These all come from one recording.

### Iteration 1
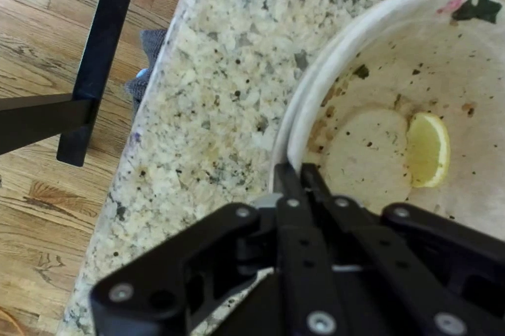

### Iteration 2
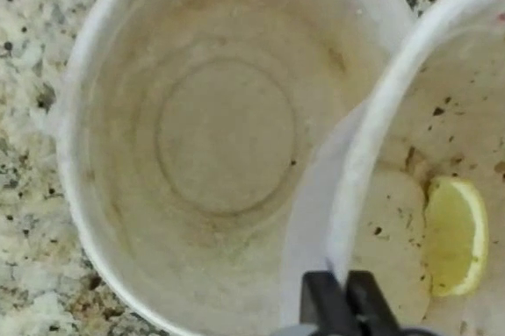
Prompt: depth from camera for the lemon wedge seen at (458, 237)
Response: 0.238 metres.

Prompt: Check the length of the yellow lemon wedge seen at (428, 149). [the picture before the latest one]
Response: 0.048 metres.

